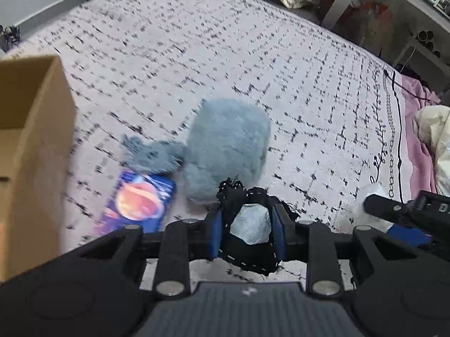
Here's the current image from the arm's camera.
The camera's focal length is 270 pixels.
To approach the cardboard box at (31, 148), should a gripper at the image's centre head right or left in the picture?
left

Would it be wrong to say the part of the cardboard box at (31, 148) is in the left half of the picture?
no

